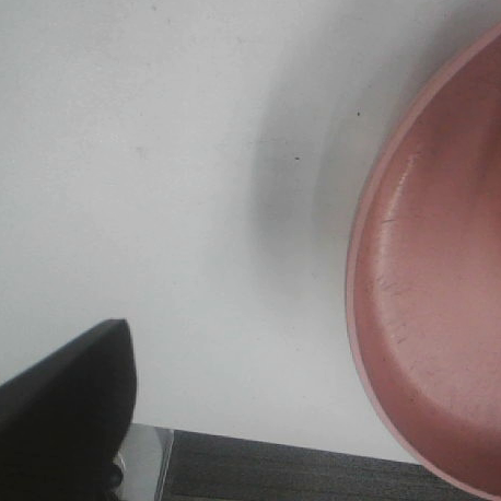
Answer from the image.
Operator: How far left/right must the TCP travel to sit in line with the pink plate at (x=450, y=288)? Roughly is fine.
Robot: To line the gripper up with the pink plate, it needs to move 51mm to the right.
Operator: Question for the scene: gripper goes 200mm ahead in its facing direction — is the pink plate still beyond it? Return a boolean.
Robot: False
